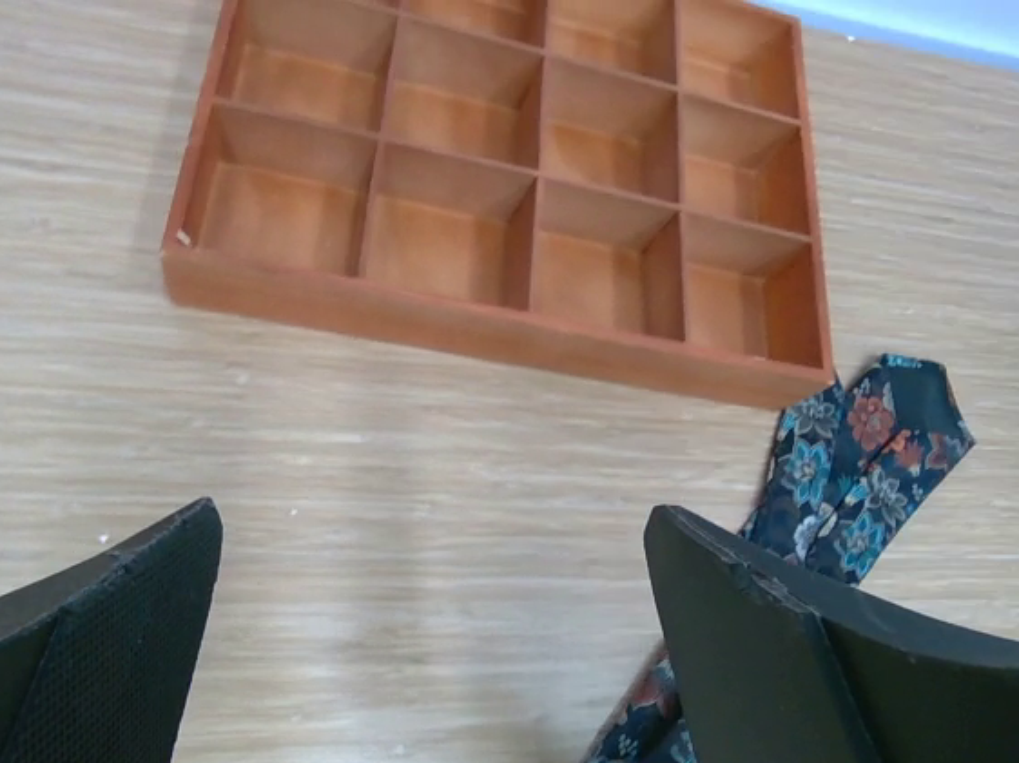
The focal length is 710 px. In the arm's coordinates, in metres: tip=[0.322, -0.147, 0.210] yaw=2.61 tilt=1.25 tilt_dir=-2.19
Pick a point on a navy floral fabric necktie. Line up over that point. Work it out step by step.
Navy floral fabric necktie: at (862, 453)
Going straight down, the gripper lands at: (340, 623)
Gap right in the image: about 0.298 m
Gap up in the image: about 0.100 m
Image right, in the arm's axes = (cos(yaw), sin(yaw)) = (cos(2.61), sin(2.61)) = (-0.862, 0.507)
Image up, in the arm's axes = (-sin(yaw), cos(yaw)) = (-0.507, -0.862)
Move = gap right * image right + gap up * image up = 0.298 * (-0.862, 0.507) + 0.100 * (-0.507, -0.862) = (-0.308, 0.065) m
Target = tip + move = (0.322, -0.147) + (-0.308, 0.065) = (0.014, -0.082) m
Distance to move = sqrt((-0.308)^2 + 0.065^2) = 0.315 m
Lined up before moving (within 0.02 m)? 0.315 >= 0.02, so no
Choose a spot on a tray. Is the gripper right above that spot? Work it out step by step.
Tray: at (559, 185)
Going straight down, the gripper lands at: (340, 623)
Gap right in the image: about 0.099 m
Gap up in the image: about 0.222 m
Image right, in the arm's axes = (cos(yaw), sin(yaw)) = (cos(2.61), sin(2.61)) = (-0.862, 0.507)
Image up, in the arm's axes = (-sin(yaw), cos(yaw)) = (-0.507, -0.862)
Move = gap right * image right + gap up * image up = 0.099 * (-0.862, 0.507) + 0.222 * (-0.507, -0.862) = (-0.198, -0.141) m
Target = tip + move = (0.322, -0.147) + (-0.198, -0.141) = (0.124, -0.288) m
Distance to move = sqrt((-0.198)^2 + (-0.141)^2) = 0.243 m
Lined up (within 0.02 m)? 0.243 >= 0.02, so no
